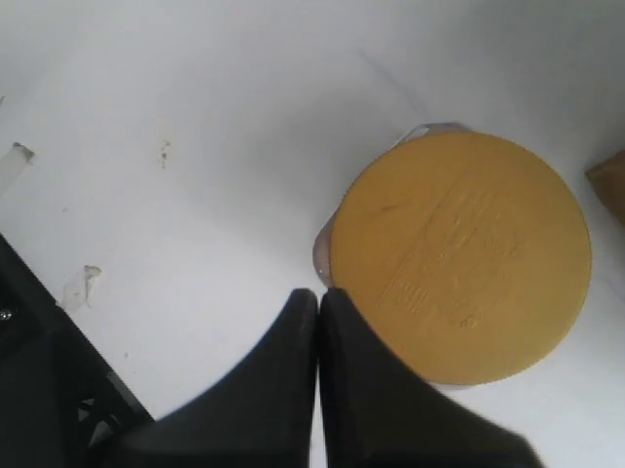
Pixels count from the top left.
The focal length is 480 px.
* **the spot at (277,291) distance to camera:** 35.3 centimetres
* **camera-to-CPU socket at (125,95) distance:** no CPU socket visible
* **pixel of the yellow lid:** (458,256)
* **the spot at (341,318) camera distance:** 9.8 centimetres
